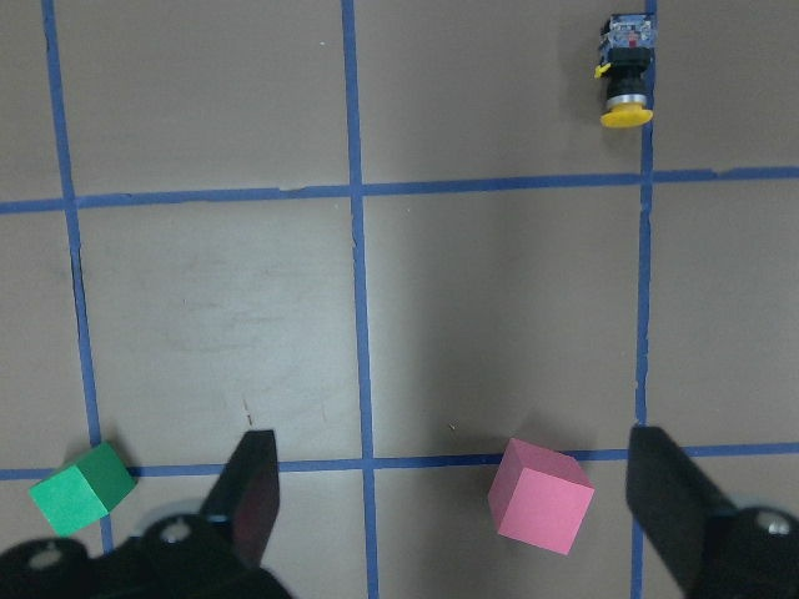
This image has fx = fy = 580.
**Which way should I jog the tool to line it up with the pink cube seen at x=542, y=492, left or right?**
Hmm, right.

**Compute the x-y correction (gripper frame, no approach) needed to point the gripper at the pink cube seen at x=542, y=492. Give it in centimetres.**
The alignment correction needed for the pink cube seen at x=542, y=492 in gripper coordinates is 9 centimetres right and 17 centimetres down.

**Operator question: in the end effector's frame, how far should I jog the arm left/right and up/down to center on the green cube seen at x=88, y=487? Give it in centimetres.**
To center the green cube seen at x=88, y=487 on the tool axis, the gripper moves 28 centimetres left and 18 centimetres down.

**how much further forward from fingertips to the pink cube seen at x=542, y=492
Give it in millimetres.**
Approximately 265 millimetres.

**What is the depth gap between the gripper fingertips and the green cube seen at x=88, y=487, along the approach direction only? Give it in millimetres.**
278 millimetres along the approach axis.

